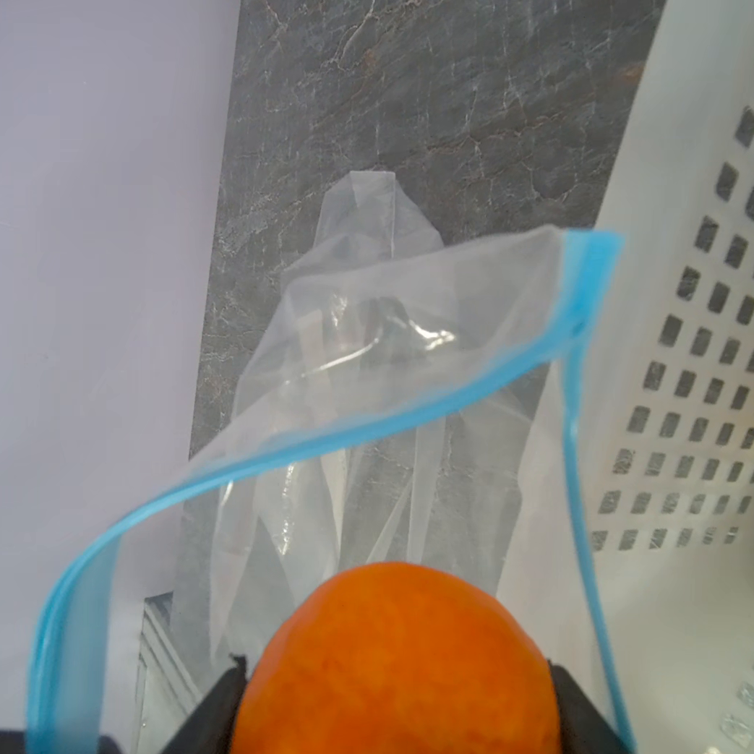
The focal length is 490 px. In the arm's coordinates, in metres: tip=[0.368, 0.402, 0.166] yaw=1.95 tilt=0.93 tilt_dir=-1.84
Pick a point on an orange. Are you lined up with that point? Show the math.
Orange: pixel (396, 707)
Where the gripper would land if lowered straight down: (515, 631)
Offset right in the image ≈ 0.021 m (measured parallel to the ground, though from here the point appears left of the landing spot)
Offset up in the image ≈ 0.012 m (measured parallel to the ground, though from here the point appears below the landing spot)
Image right, in the arm's axes = (cos(yaw), sin(yaw)) = (cos(1.95), sin(1.95)) = (-0.370, 0.929)
Image up, in the arm's axes = (-sin(yaw), cos(yaw)) = (-0.929, -0.370)
Move = offset right · image right + offset up · image up = 0.021 · (-0.370, 0.929) + 0.012 · (-0.929, -0.370) = (-0.019, 0.015) m
New position = tip + move = (0.368, 0.402) + (-0.019, 0.015) = (0.349, 0.417) m
Distance to move = √((-0.019)² + 0.015²) = 0.024 m
Lined up (within 0.02 m)? 0.024 ≥ 0.02, so no
